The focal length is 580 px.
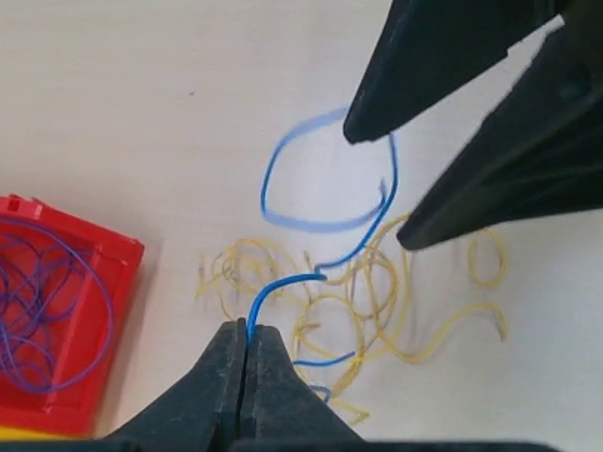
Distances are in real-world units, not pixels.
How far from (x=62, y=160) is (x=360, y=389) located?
0.259 metres

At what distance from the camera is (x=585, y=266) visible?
33.3cm

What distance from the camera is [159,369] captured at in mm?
355

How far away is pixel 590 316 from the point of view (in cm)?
32.5

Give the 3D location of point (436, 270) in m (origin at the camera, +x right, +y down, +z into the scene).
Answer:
(0.079, 0.027, 0.345)

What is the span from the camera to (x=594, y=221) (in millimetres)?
339

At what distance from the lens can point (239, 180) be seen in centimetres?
38.2

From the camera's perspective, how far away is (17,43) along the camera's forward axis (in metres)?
0.442

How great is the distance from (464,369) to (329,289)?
90 mm

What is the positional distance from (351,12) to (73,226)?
0.230 metres

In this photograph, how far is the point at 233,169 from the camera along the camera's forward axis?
0.384m

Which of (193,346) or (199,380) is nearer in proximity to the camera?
(199,380)

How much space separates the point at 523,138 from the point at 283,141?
0.253 metres

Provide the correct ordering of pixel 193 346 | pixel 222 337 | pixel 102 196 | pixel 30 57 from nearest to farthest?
pixel 222 337, pixel 193 346, pixel 102 196, pixel 30 57

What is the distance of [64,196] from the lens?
400 mm

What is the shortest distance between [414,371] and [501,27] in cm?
20.3

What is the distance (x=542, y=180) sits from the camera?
0.165m

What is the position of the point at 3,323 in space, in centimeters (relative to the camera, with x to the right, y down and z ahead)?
(-20.0, 6.5, 37.5)

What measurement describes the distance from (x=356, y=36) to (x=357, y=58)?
0.016 meters

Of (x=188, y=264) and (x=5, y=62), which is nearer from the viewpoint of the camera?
(x=188, y=264)

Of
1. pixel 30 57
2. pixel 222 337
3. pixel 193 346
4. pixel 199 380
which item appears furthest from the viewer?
pixel 30 57

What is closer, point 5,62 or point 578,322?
point 578,322

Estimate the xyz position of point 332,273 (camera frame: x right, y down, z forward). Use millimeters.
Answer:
(19, 29, 355)
